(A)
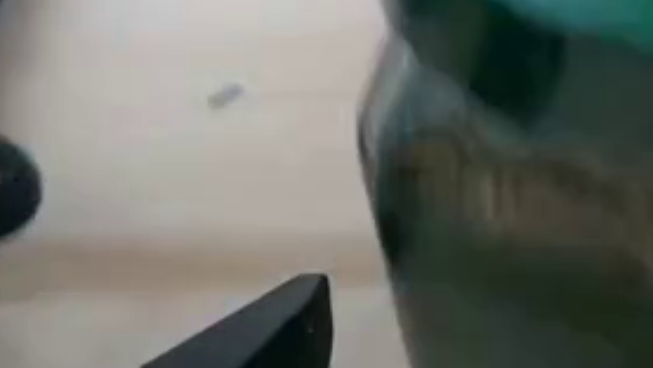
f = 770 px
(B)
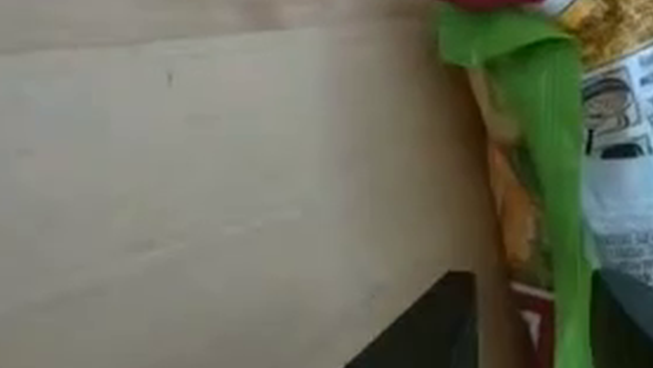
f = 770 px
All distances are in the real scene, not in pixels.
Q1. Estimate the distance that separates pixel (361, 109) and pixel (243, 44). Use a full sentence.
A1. The straight-line distance between pixel (361, 109) and pixel (243, 44) is 2.2 cm.

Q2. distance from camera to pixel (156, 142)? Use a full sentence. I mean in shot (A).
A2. Measured from the camera, pixel (156, 142) is 19.1 cm away.

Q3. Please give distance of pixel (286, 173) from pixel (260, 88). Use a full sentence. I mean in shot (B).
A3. The distance of pixel (286, 173) from pixel (260, 88) is about 1.2 cm.

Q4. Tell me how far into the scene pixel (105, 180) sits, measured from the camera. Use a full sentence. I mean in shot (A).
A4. Pixel (105, 180) is at a depth of 18.9 cm.

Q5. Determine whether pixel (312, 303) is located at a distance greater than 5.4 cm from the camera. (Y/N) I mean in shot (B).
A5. Y

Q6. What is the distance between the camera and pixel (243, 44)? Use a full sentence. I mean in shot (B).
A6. The distance from the camera to pixel (243, 44) comes out to 10.5 cm.

